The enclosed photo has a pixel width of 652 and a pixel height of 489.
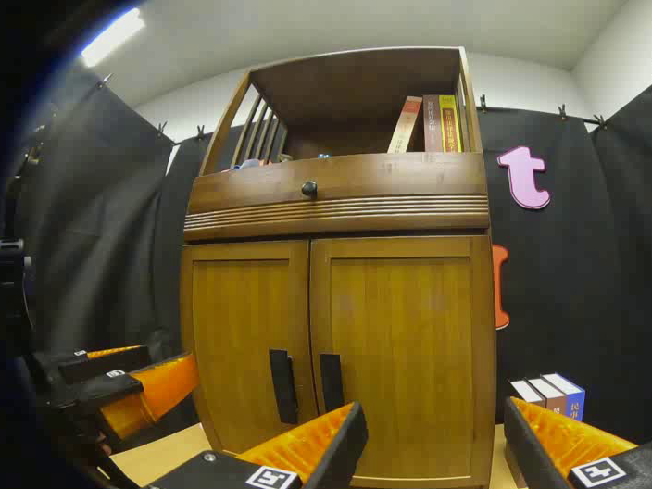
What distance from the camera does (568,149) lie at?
0.850m

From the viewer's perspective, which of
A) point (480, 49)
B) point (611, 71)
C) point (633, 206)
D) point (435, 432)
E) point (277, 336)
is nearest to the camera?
point (435, 432)

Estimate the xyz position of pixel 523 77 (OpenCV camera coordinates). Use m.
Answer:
(1.272, -1.462, 1.486)

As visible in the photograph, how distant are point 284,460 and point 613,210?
4.239ft

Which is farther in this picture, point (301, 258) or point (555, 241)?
point (555, 241)

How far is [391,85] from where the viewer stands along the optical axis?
761 mm

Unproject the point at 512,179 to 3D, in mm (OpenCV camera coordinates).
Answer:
(648, -286, 889)

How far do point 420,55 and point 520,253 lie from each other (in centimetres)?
77.7

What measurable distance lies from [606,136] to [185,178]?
1970 mm

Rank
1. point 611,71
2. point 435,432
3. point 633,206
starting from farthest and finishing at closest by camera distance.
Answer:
point 611,71 → point 633,206 → point 435,432

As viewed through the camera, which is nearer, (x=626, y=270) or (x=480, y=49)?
(x=626, y=270)

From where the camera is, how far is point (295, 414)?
16.38 inches

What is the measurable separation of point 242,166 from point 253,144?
0.187 metres

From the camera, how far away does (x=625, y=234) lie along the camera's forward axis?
66.1 cm

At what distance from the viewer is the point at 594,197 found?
0.764 metres

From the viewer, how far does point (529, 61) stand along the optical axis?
155.6 centimetres

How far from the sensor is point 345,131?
3.319 ft

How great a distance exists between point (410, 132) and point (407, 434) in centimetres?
72.3

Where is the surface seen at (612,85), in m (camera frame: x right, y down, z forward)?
(1.662, -1.293, 0.958)

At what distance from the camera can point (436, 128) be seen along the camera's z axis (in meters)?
0.635

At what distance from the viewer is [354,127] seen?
100.6 centimetres

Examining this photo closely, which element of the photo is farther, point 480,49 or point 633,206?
point 480,49

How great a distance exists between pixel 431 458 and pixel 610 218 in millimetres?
1114
